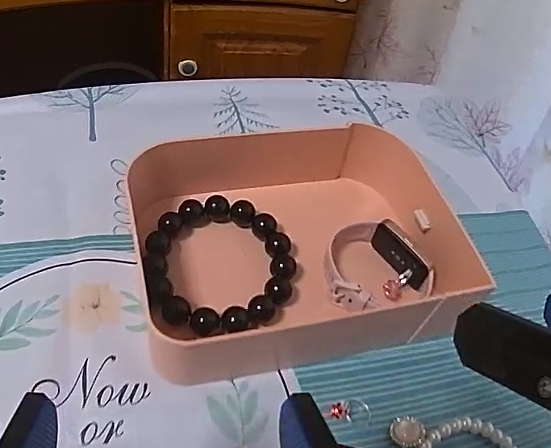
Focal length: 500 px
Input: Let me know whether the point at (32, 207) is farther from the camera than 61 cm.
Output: no
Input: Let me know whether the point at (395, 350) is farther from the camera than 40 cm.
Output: no
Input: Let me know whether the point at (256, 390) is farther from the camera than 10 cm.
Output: yes
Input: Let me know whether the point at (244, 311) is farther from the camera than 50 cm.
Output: no
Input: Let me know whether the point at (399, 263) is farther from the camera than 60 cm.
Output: no
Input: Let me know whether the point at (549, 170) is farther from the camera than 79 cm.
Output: no
